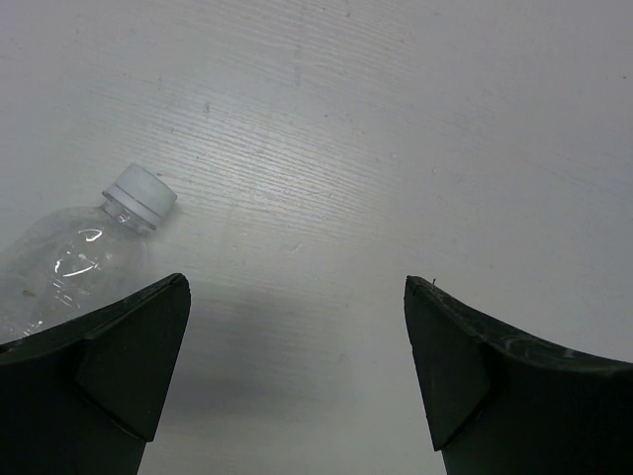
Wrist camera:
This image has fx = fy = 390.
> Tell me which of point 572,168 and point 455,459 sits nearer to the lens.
point 455,459
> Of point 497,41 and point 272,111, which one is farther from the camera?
point 497,41
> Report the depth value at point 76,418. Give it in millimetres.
80 millimeters
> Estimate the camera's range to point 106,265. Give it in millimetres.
233 millimeters
